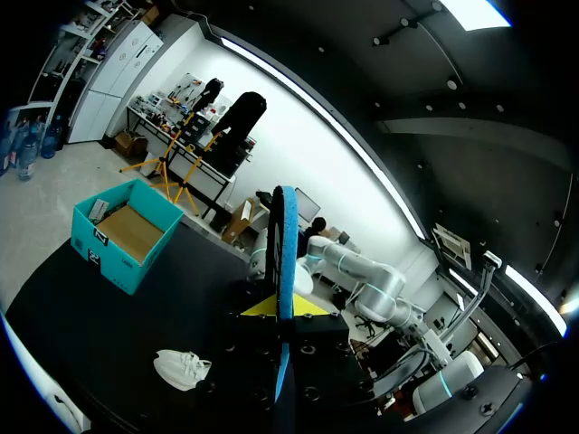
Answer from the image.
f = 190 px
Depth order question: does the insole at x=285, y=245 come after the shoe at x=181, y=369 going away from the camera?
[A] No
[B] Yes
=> A
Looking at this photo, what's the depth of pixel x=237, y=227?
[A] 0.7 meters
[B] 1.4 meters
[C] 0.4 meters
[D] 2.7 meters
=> D
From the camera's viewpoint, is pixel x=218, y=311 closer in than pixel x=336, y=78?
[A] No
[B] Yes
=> B
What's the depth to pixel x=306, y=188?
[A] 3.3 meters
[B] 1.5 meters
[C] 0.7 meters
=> A
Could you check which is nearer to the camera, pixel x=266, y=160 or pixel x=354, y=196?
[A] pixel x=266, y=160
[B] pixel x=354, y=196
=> A
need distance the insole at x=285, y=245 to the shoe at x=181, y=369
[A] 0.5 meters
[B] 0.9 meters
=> A
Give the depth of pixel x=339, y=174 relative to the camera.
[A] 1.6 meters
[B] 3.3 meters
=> B
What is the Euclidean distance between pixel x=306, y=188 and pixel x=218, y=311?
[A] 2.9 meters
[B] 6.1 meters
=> A
